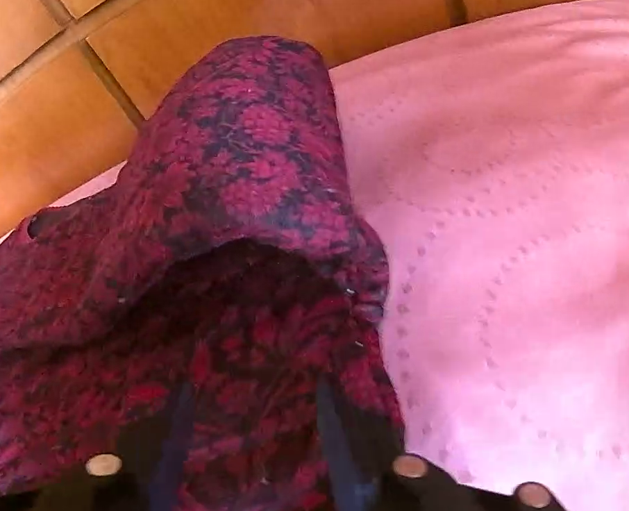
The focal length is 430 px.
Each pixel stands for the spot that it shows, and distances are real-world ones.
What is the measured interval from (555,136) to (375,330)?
14.9 centimetres

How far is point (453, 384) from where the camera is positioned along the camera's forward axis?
0.14 metres

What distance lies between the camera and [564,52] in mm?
254

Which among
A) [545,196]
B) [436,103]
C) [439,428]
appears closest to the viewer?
[439,428]

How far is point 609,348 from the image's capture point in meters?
0.12

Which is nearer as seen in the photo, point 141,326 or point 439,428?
point 439,428

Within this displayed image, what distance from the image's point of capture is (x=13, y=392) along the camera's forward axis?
0.21 m

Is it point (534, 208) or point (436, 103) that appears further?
point (436, 103)

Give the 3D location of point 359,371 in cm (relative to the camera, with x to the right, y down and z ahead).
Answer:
(1.7, 4.1, 14.8)

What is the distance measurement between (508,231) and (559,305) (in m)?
0.04

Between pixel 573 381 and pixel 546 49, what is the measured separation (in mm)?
258

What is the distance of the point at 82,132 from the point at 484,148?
1.434 ft

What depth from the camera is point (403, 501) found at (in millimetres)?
71

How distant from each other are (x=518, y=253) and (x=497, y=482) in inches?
3.65

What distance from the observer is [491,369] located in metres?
0.14

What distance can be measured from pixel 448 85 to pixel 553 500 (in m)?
0.27

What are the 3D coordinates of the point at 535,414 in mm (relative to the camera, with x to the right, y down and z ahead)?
(76, 51, 123)

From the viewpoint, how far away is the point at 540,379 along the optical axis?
0.427 ft

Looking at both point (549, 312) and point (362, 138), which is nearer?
point (549, 312)

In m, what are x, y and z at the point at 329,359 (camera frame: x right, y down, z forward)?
(0.006, 0.038, 0.155)

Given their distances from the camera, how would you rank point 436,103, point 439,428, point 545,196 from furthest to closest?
point 436,103 → point 545,196 → point 439,428

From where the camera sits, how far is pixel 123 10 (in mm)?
358

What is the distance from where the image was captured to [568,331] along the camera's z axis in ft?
0.45
